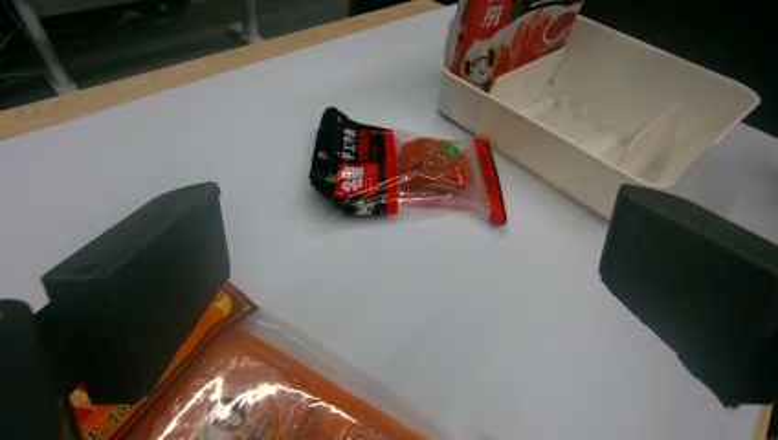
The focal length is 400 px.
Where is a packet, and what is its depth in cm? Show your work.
Location: (382, 169)
Edges: (314, 155), (501, 194)
Size in the image = sqrt((501 - 314)**2 + (194 - 155)**2) = 191 px
Actual size ~ 15.2 cm
Distance from the camera = focal length * actual size / size in the image = 400 * 15.2 / 191 = 31.8 cm
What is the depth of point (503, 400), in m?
0.22
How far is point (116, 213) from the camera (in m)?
0.27
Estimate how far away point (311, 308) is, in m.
0.24
